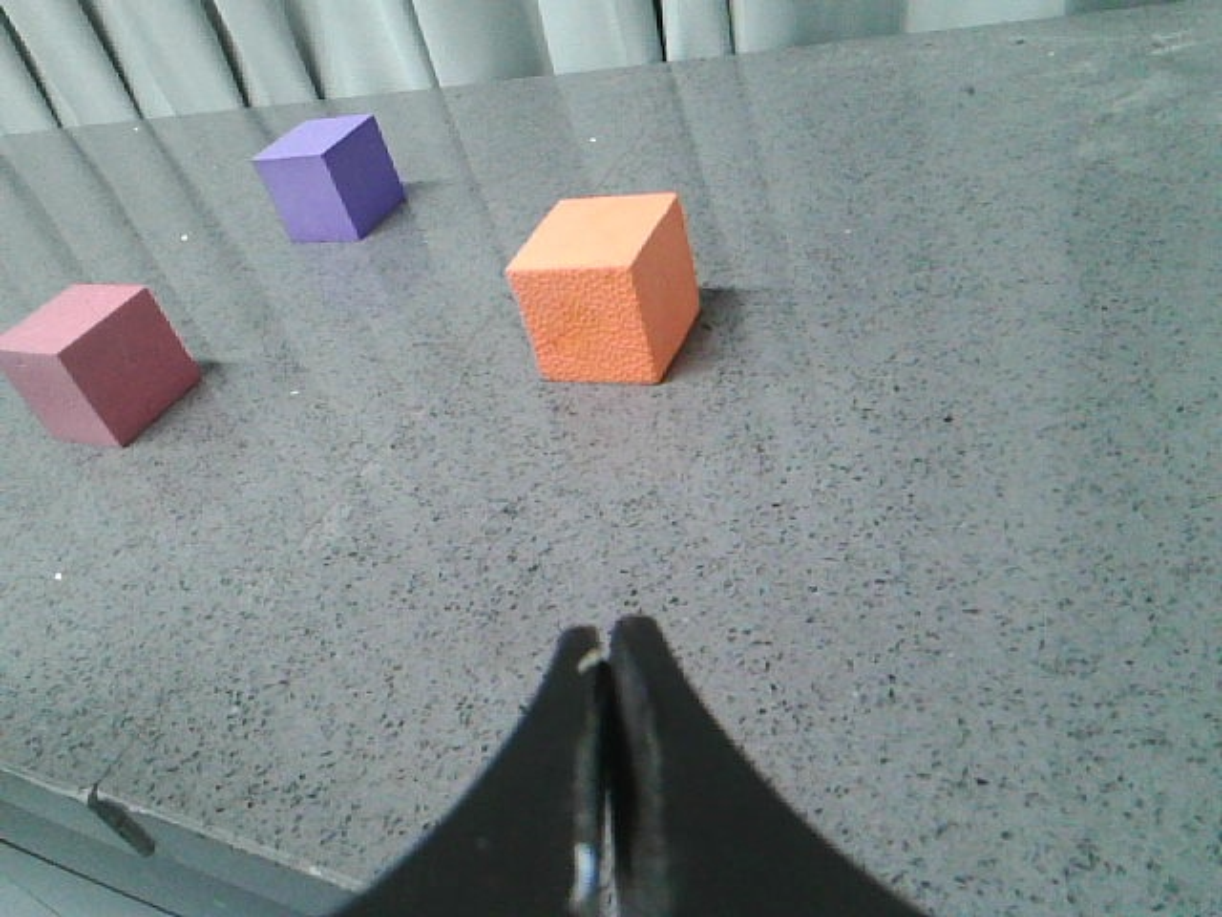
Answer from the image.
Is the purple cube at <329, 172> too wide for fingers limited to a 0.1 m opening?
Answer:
no
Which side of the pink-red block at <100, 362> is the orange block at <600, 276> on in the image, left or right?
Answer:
right
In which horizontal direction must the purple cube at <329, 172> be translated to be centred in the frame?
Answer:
right
